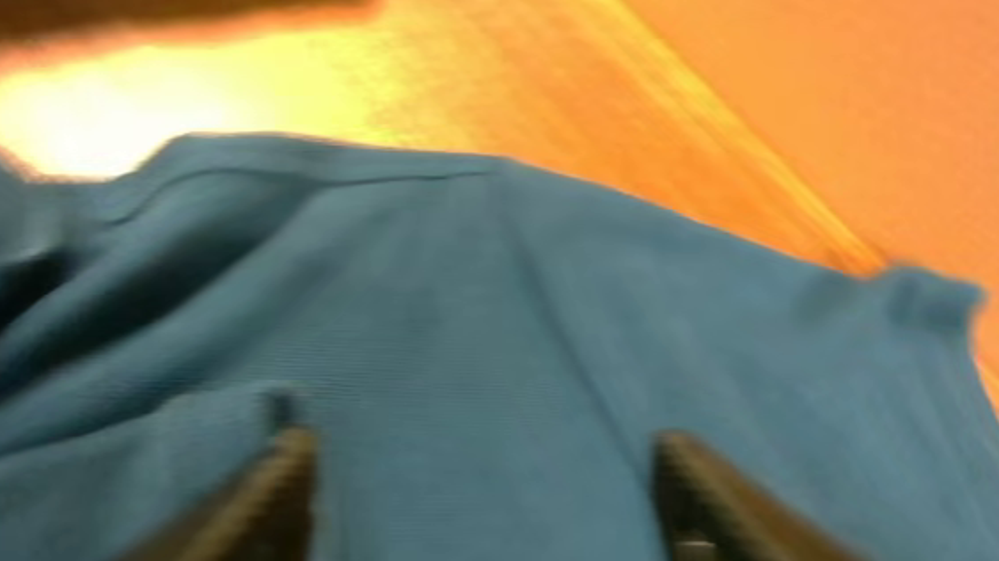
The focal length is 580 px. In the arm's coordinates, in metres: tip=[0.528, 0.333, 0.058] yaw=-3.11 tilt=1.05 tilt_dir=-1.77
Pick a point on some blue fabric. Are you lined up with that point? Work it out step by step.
Blue fabric: at (444, 306)
Going straight down, the gripper lands at: (407, 508)
Gap right in the picture ≈ 0.006 m
Gap up in the picture ≈ 0.056 m
Picture right, in the arm's axes = (cos(yaw), sin(yaw)) = (cos(-3.11), sin(-3.11)) = (-1.000, -0.032)
Picture up, in the arm's axes = (-sin(yaw), cos(yaw)) = (0.032, -1.000)
Move = gap right × picture right + gap up × picture up = 0.006 × (-1.000, -0.032) + 0.056 × (0.032, -1.000) = (-0.004, -0.056) m
Goal = tip + move = (0.528, 0.333) + (-0.004, -0.056) = (0.524, 0.277) m
Length of the move = √((-0.004)² + (-0.056)²) = 0.056 m
Lined up (within 0.02 m)? 0.056 ≥ 0.02, so no
